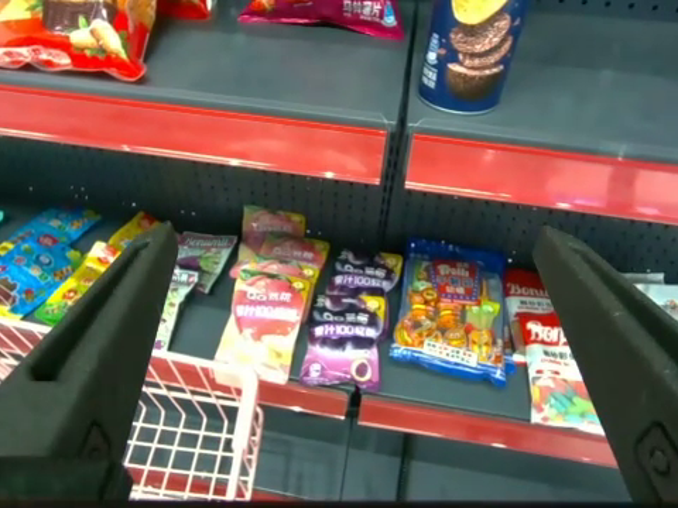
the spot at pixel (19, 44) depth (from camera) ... 0.375 m.
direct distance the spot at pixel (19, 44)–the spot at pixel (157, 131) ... 0.147 m.
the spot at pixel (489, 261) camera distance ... 0.760 m.
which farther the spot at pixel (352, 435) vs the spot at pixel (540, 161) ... The spot at pixel (352, 435).
